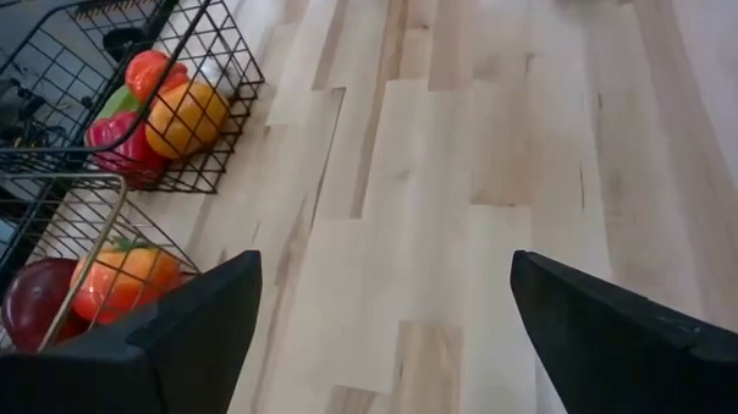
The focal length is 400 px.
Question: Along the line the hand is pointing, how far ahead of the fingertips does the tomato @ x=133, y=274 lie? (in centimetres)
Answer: 16.6 cm

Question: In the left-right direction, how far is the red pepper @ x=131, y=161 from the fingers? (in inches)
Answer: 9.4 in to the left

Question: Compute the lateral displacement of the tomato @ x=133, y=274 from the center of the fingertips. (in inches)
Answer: 7.0 in to the left

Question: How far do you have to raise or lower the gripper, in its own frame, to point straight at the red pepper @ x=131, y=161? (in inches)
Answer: 1.9 in down

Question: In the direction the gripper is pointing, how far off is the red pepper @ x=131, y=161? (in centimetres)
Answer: 29.4 cm

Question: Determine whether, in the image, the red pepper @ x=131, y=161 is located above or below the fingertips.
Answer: above

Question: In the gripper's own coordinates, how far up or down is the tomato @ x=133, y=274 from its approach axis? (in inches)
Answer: 4.0 in down

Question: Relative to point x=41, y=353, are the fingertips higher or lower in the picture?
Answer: higher

